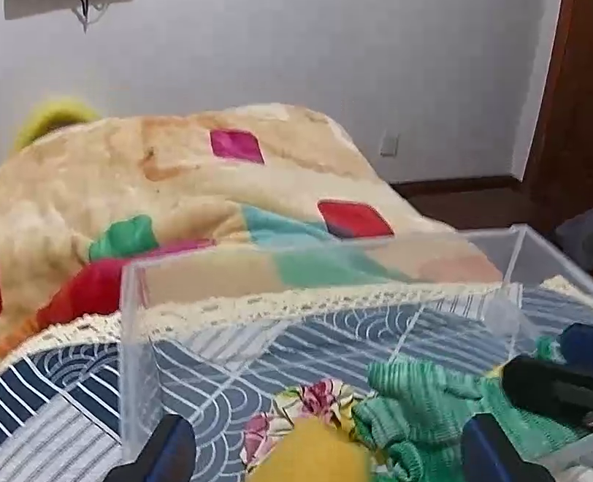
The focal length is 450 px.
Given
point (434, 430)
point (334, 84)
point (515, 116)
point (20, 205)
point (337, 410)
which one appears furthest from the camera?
point (515, 116)

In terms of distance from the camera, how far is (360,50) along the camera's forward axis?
158.2 centimetres

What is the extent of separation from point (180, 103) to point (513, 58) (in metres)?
1.53

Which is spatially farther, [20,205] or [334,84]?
[334,84]

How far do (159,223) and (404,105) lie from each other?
4.901 ft

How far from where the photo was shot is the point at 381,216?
23.75 inches

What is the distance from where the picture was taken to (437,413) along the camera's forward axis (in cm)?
17.1

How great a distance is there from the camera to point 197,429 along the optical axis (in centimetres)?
21.0

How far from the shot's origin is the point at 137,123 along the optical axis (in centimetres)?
71.8

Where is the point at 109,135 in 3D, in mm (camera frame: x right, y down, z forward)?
(-304, -179, 680)

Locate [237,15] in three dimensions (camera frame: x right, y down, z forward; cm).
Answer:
(-20.1, -74.7, 134.5)

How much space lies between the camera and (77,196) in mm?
585

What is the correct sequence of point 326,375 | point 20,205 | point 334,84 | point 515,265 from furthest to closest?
point 334,84 → point 20,205 → point 515,265 → point 326,375

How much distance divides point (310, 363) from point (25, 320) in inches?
15.80

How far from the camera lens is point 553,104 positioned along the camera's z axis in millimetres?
1895

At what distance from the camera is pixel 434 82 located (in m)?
1.77

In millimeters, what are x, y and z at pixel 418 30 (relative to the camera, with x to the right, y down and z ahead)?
(463, -860, 1620)

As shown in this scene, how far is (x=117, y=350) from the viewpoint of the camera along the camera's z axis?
0.26 meters

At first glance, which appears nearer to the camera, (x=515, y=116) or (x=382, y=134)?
(x=382, y=134)

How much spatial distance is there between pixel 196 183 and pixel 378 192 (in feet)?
0.94

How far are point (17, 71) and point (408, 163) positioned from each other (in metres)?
1.59

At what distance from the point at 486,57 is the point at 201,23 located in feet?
4.13

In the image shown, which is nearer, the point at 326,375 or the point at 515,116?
the point at 326,375
